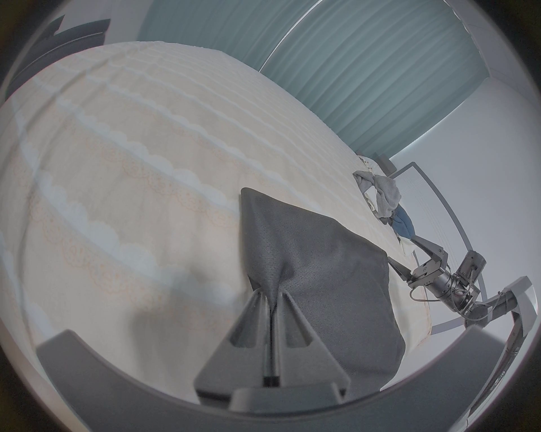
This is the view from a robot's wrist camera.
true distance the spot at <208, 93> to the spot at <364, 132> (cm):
169.8
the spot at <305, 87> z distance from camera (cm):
104.5
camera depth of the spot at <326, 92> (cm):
104.5
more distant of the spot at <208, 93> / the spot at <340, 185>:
spot at <340, 185>
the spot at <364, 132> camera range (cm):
126.8
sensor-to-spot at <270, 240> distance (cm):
12.4
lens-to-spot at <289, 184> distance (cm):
20.7
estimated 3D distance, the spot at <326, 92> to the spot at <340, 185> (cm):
132.5
